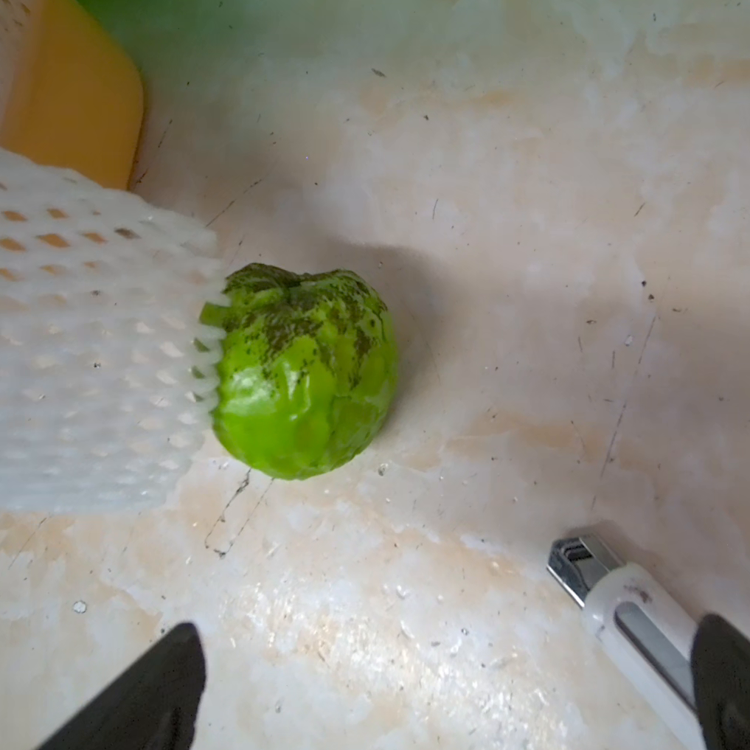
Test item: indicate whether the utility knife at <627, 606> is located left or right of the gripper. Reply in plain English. The utility knife at <627, 606>? right.
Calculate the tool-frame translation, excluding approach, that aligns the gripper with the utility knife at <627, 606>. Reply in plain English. Move the gripper 6.1 cm right and 4.7 cm down.
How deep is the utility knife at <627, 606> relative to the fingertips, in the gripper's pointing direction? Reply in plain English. The utility knife at <627, 606>: 5.1 cm.
